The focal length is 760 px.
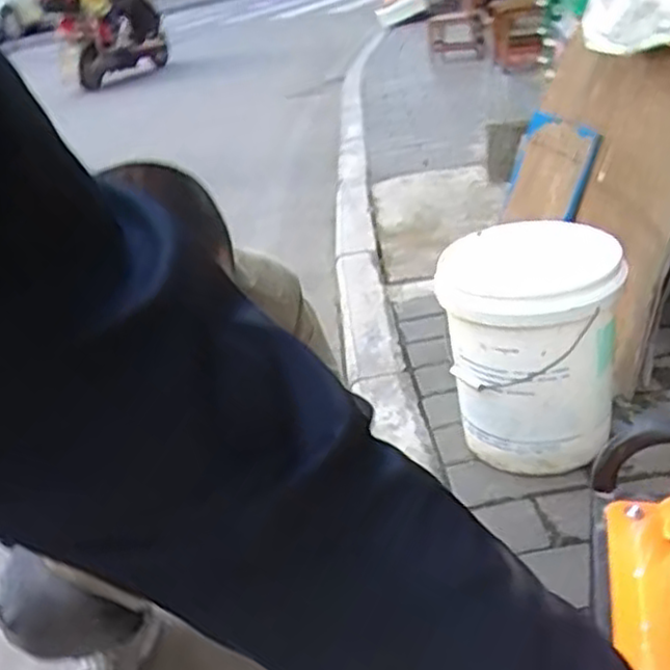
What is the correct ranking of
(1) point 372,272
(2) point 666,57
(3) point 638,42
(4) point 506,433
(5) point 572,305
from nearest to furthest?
1. (5) point 572,305
2. (4) point 506,433
3. (2) point 666,57
4. (3) point 638,42
5. (1) point 372,272

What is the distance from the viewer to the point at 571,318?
123.7cm

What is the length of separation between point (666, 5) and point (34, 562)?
5.183 ft

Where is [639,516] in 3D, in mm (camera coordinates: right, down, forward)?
(285, 170, 702)

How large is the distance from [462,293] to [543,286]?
137 mm

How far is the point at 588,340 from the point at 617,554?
601 mm

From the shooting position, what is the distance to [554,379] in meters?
1.28

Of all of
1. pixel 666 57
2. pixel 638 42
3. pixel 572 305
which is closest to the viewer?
pixel 572 305

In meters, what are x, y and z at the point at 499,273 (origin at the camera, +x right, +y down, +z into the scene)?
(0.290, -0.108, 1.332)

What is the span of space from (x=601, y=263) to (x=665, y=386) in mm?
518

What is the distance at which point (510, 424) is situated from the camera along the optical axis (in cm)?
137.6

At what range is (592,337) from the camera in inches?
49.41

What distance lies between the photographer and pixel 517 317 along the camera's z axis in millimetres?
1241

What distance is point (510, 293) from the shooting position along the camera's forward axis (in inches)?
49.46

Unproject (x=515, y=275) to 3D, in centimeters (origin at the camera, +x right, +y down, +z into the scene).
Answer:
(31.4, -10.3, 131.2)

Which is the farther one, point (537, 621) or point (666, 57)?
point (666, 57)

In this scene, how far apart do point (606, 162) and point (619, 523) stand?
4.717 ft

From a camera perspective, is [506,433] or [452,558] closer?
[452,558]

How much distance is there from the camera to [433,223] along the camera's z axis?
9.527 ft

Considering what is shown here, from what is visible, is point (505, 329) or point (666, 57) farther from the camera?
point (666, 57)

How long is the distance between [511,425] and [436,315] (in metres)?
0.79

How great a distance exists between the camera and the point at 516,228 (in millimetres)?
1469

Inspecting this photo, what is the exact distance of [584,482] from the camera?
54.83 inches
